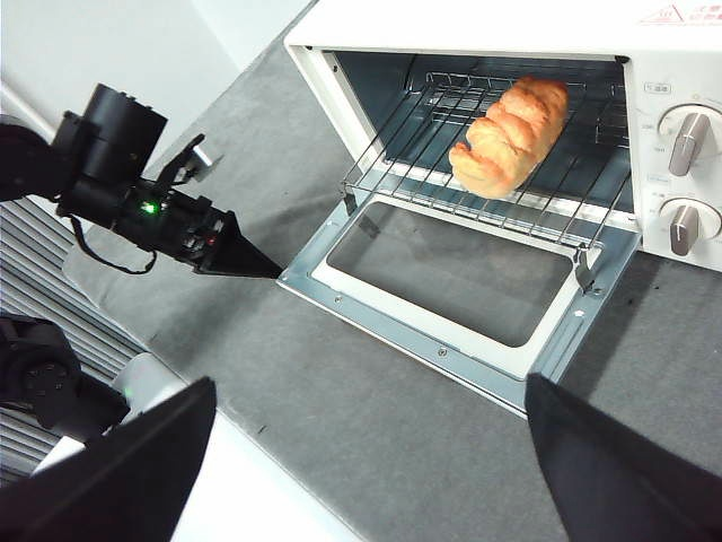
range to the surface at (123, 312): 67.1 cm
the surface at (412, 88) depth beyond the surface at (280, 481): 10.8 cm
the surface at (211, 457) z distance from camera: 48.0 cm
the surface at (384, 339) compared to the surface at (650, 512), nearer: The surface at (650, 512)
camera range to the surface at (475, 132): 39.6 cm
